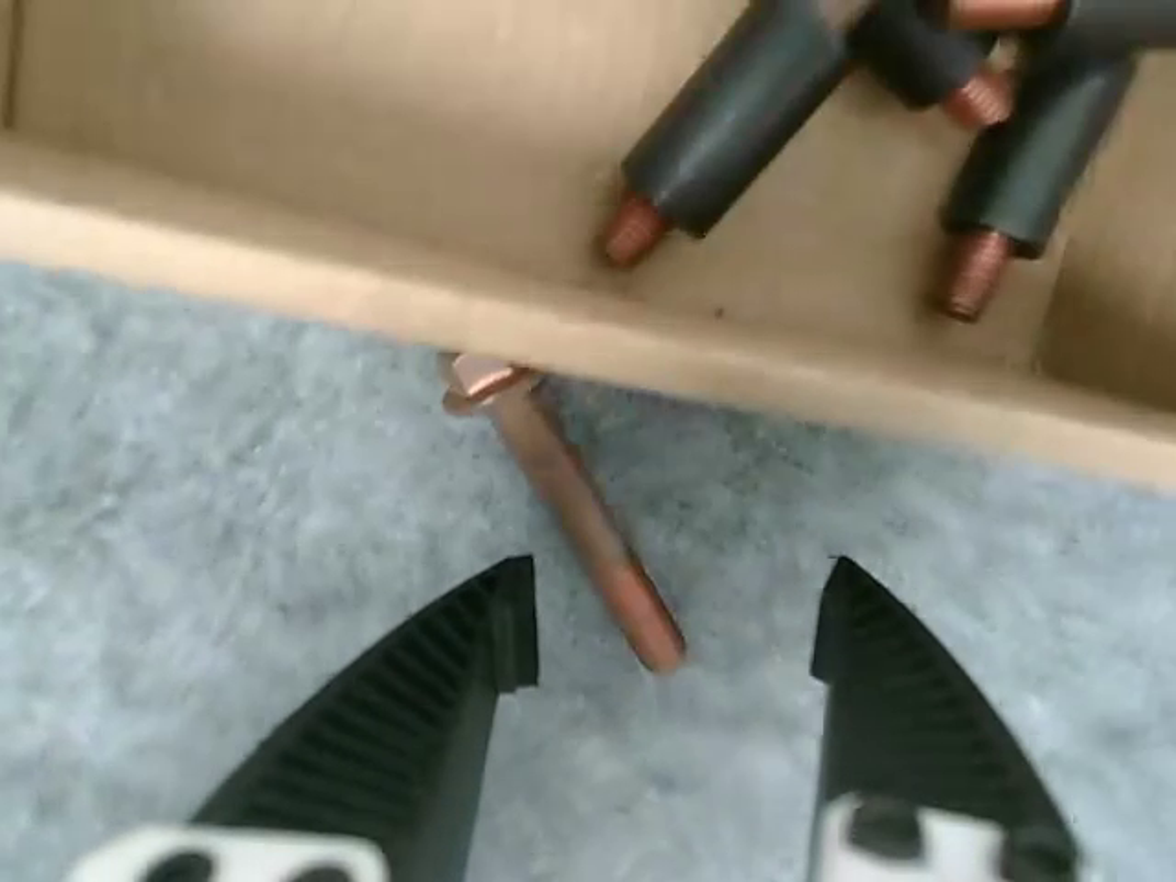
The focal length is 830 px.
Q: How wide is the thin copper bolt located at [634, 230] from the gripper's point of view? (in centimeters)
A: That'd be about 1.1 cm.
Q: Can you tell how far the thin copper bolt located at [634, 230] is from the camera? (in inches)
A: It's 5.3 in away.
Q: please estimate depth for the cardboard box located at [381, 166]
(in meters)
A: Estimated at 0.132 m.
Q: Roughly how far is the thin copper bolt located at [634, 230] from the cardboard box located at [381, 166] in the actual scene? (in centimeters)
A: Best guess: 4.1 cm.
